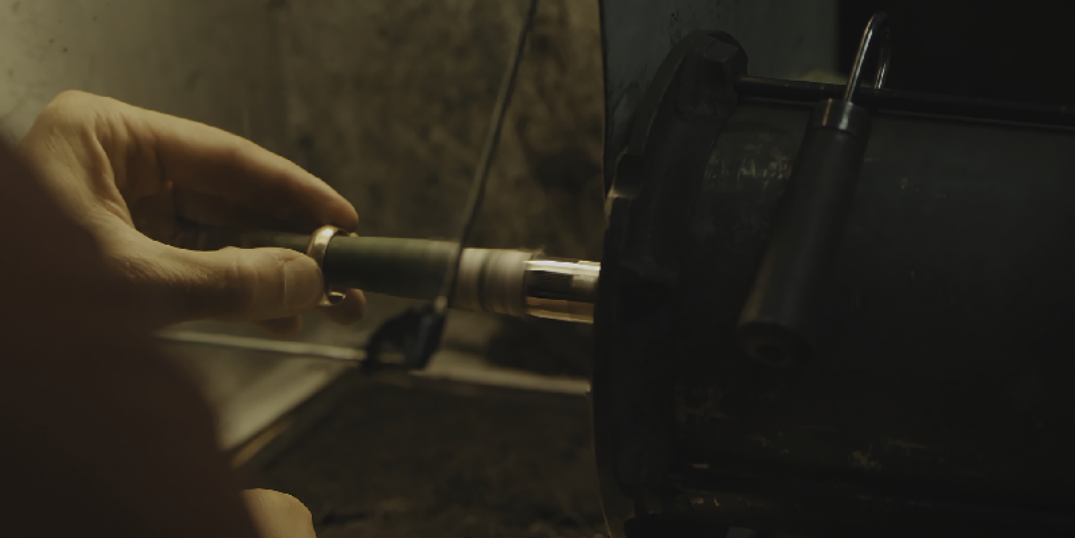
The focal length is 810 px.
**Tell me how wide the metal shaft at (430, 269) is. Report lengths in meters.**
Around 0.016 m

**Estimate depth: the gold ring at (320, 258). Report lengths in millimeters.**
Around 235 mm

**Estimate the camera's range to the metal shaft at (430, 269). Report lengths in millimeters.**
Around 243 mm

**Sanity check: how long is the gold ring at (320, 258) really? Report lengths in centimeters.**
Around 2.3 cm

